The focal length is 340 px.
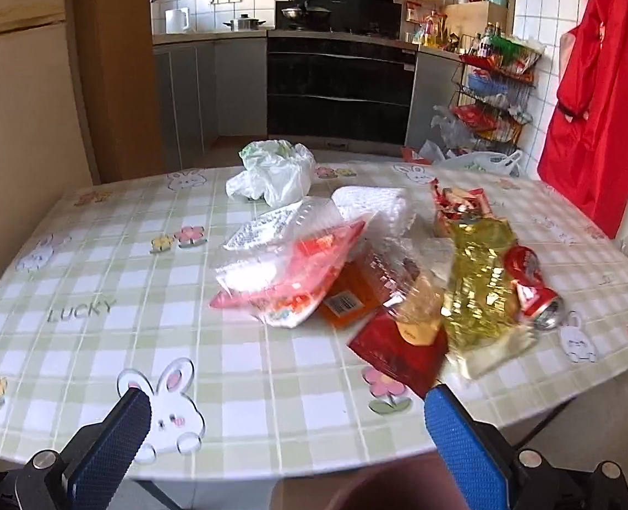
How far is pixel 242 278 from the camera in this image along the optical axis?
0.317 m

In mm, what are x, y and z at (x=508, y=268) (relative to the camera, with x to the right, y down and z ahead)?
(229, 10, 351)

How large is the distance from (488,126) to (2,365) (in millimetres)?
1908

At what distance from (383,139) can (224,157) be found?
1035 mm

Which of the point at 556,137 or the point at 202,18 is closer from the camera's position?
the point at 556,137

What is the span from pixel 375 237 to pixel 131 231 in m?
0.345

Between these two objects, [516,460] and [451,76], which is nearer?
[516,460]

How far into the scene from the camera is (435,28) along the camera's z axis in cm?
174.7

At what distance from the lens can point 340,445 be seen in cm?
22.8

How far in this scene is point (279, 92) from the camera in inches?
76.98

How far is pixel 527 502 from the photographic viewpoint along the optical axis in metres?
0.050

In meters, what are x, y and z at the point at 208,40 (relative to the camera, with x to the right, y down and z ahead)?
(-0.561, -1.247, 1.595)

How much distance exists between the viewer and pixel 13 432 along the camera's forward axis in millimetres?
184

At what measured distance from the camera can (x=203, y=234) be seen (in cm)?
44.6

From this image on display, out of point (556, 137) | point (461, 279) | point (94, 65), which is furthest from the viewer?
point (556, 137)

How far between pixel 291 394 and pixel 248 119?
6.862 feet

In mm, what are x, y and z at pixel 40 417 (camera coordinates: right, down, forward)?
(-245, 141, 204)

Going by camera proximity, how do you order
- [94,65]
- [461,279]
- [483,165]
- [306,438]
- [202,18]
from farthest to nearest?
1. [202,18]
2. [483,165]
3. [94,65]
4. [461,279]
5. [306,438]

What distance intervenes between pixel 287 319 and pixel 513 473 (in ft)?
0.810

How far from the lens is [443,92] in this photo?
72.83 inches

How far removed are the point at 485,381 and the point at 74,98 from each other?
2.971 ft

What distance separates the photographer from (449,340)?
0.300 meters
